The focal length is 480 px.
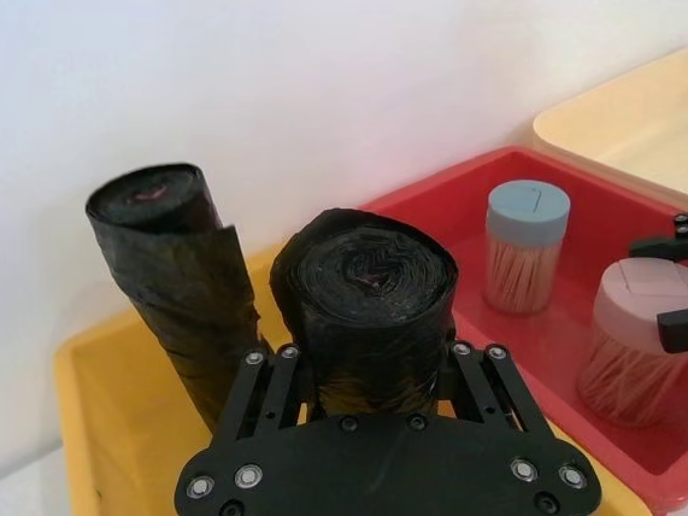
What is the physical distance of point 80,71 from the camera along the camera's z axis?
8.34 inches

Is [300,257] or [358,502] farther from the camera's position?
[300,257]

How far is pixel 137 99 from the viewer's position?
9.07 inches

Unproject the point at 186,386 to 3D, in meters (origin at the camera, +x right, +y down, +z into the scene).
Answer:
(-0.079, 0.065, 0.239)

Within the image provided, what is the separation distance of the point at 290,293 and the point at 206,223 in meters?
0.076

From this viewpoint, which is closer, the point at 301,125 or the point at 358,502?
the point at 358,502

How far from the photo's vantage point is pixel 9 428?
0.272 metres

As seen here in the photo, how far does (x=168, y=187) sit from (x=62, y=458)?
20.8 centimetres

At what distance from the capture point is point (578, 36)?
413 millimetres

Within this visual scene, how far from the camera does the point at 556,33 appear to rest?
0.393 metres

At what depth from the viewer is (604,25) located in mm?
426

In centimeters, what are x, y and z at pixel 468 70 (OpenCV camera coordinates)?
(9.3, -14.1, 35.4)

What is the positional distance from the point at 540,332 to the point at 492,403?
0.670ft

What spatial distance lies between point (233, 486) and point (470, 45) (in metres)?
0.338

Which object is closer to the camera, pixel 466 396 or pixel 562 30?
pixel 466 396

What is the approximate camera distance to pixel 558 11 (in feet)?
1.262

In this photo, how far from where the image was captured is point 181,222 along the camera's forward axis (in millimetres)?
187

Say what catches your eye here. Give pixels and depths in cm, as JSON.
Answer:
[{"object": "black roll", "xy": [350, 292], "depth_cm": 13.7}, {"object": "garbage bag", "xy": [172, 264], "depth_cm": 18.1}]
